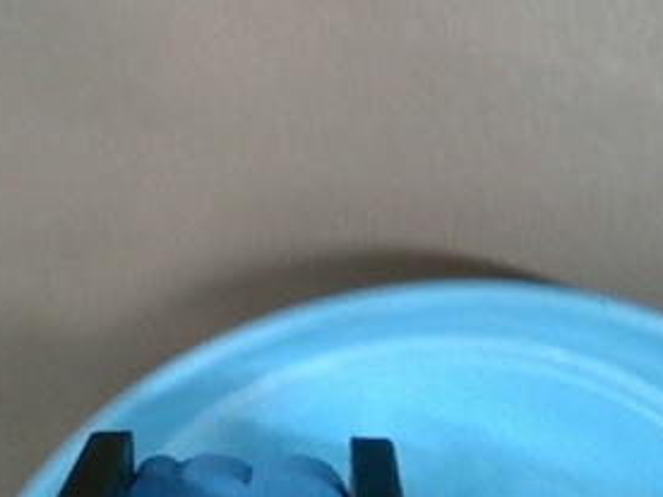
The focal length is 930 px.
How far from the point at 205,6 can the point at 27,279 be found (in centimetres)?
6.5

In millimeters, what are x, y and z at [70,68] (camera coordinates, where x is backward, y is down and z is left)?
(-176, -35, 51)

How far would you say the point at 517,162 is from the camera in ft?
0.61

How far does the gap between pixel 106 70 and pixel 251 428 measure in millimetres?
76

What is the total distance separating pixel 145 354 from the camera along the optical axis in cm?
19.1

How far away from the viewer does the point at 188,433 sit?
185 millimetres

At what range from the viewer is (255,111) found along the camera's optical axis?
0.18m

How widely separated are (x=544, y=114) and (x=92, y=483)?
10.7cm

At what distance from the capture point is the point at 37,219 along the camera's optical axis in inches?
7.21

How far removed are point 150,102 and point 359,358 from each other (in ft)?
0.21

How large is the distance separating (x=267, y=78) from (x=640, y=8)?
0.242 ft

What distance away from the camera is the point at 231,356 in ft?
0.54

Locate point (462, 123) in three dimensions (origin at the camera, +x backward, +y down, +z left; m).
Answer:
(-0.183, -0.025, -0.026)

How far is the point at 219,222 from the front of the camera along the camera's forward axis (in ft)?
0.61

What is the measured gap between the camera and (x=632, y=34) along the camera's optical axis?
181 mm

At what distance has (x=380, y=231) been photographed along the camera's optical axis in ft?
0.61

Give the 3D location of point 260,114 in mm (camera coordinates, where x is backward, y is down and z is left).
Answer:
(-180, -26, 14)

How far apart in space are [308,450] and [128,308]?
1.81 inches
